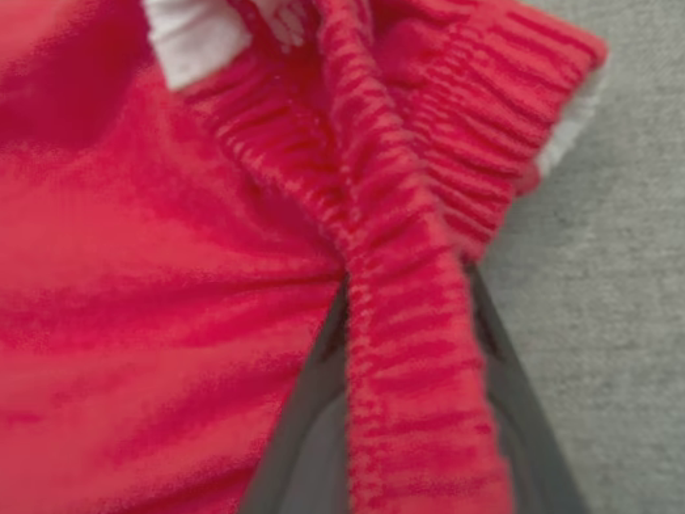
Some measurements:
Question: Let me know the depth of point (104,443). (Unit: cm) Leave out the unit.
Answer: 10.7

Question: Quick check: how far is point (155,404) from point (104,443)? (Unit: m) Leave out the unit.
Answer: 0.010

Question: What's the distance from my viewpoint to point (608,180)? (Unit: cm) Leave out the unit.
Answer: 10.1

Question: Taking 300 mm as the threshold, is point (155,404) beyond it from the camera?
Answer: no

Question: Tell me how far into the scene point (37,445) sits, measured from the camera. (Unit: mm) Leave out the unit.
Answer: 111

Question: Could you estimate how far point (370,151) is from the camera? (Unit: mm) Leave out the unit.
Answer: 91

